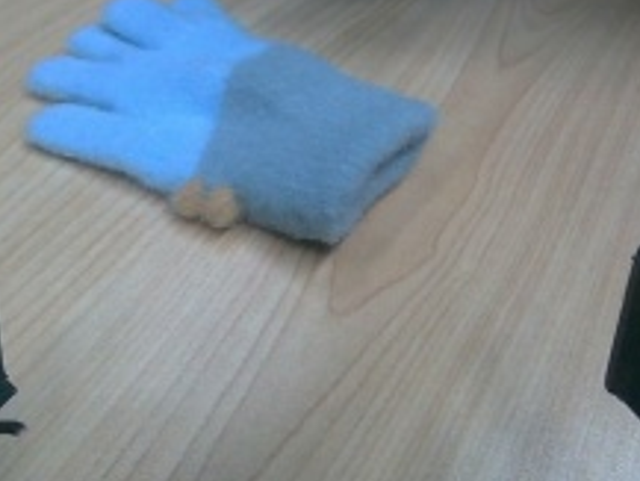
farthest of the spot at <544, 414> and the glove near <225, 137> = glove near <225, 137>
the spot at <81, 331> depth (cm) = 14.2
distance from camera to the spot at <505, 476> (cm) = 12.9
